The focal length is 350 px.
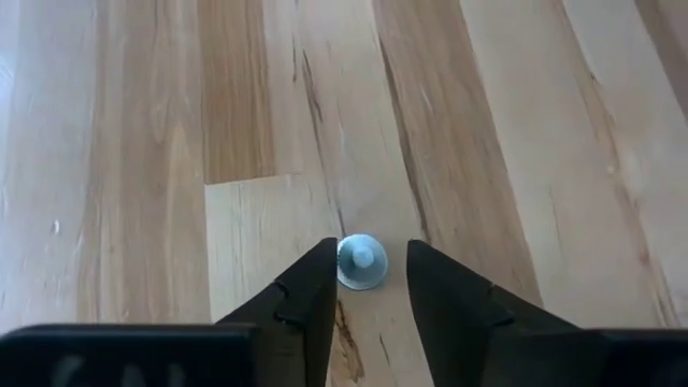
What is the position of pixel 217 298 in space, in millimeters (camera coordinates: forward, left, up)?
(139, 52, -41)

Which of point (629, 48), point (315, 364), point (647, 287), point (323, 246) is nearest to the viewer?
point (315, 364)

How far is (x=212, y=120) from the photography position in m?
0.159

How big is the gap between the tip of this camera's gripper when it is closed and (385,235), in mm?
36

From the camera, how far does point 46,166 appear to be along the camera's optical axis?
0.154 metres

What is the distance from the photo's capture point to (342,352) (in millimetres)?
134

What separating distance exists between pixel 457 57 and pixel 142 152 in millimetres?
153

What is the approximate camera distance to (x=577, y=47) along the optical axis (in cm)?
16.8

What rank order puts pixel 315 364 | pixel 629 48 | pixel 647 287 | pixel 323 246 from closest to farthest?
1. pixel 315 364
2. pixel 323 246
3. pixel 647 287
4. pixel 629 48

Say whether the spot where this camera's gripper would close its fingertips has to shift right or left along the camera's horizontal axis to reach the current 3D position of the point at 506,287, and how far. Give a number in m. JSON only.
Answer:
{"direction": "right", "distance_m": 0.054}

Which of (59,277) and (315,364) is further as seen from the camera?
(59,277)

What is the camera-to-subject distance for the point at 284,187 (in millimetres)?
151

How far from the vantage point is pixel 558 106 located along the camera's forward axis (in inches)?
6.28

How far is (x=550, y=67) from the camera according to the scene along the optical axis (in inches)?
6.49

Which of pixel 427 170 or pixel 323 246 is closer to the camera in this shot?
pixel 323 246

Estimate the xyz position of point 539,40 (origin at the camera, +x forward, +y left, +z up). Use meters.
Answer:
(0.169, -0.094, 0.077)

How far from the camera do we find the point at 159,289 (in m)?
0.140

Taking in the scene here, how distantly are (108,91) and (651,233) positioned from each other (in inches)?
9.84

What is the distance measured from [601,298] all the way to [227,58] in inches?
7.65

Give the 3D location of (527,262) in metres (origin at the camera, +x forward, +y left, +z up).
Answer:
(0.142, -0.074, -0.027)

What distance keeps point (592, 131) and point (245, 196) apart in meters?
0.158

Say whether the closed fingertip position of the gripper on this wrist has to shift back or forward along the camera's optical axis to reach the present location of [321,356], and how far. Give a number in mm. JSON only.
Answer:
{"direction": "back", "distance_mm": 26}

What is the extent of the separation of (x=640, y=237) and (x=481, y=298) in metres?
0.123

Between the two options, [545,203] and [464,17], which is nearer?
[545,203]

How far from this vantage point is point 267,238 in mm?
145

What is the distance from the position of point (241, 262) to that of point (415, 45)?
0.423 feet

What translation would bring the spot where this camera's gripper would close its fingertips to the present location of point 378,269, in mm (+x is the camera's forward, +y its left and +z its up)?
(29, -3, -10)
